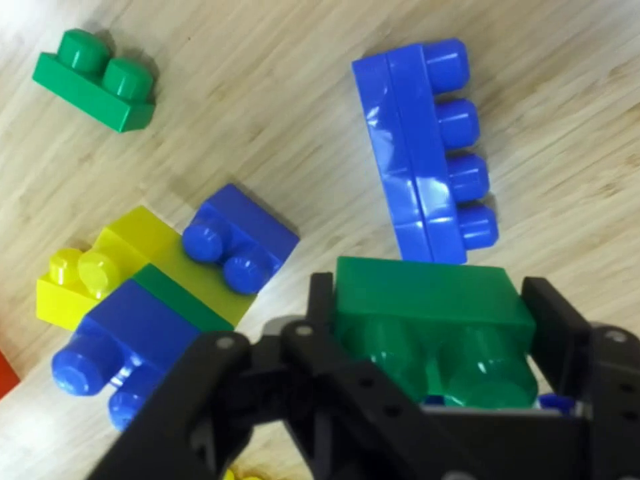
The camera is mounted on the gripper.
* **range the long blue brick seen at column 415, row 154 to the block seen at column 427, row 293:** 12.6 cm
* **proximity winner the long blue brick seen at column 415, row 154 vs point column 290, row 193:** The long blue brick seen at column 415, row 154
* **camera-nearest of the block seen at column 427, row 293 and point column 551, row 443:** Point column 551, row 443
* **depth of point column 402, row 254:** 29.3 cm
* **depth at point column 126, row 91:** 30.0 cm
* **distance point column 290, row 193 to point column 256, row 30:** 10.2 cm
